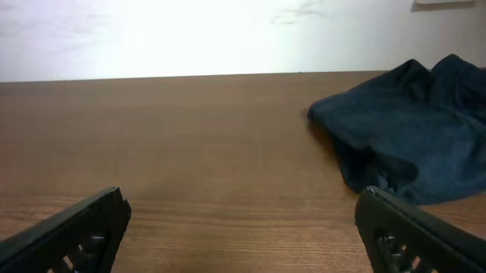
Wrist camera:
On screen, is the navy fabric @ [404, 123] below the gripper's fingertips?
No.
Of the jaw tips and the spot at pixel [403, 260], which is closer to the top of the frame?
The jaw tips are nearer the top of the frame than the spot at pixel [403, 260].
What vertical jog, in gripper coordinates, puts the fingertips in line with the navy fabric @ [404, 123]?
It's 1.6 inches down in the gripper's frame.
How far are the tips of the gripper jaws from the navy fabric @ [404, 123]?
That's about 11.5 inches.
